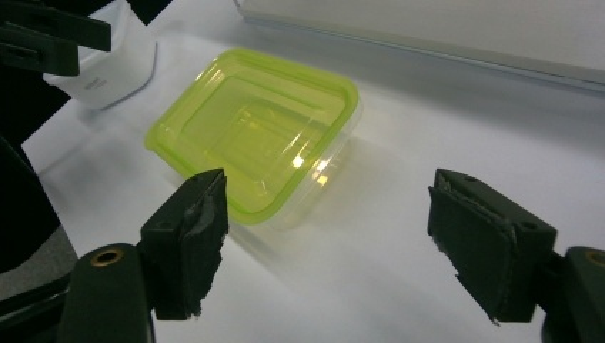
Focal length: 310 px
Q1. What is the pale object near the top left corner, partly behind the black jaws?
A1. It looks like a white tub or small container.

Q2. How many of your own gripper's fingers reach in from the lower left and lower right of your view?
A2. Two

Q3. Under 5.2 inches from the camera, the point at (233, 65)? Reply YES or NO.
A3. NO

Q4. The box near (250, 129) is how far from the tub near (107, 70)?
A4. 8 inches

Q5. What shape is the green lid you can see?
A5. It is a rectangle with rounded corners.

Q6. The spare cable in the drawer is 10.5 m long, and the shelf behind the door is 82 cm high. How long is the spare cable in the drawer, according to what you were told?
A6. 10.5 m

